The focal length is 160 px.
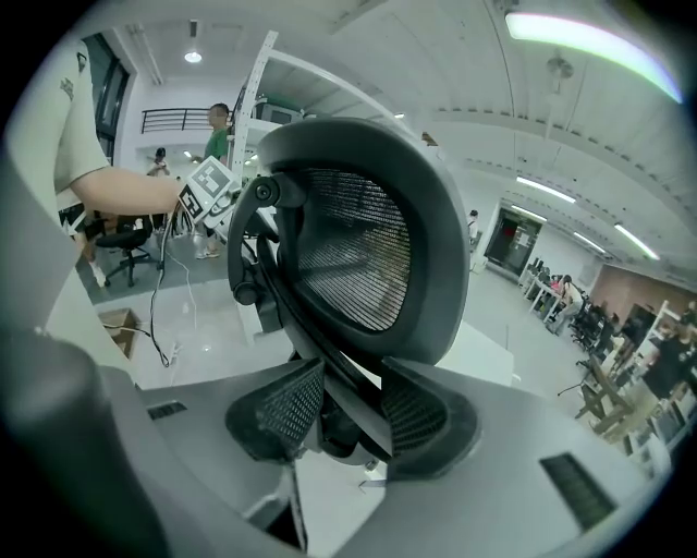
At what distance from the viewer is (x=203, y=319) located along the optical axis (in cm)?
117.3

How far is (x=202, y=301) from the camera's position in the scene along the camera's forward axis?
1.355 m

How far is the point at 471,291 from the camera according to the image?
3.486 m

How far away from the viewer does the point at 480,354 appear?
20.05 inches

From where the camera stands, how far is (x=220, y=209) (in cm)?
21.9

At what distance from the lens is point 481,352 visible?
0.521m

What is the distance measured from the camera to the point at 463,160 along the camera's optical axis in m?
3.258

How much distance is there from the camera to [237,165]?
24.05 inches

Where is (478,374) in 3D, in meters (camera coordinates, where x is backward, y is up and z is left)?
(-0.424, -0.321, -0.434)

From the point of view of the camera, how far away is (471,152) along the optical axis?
2.672 m
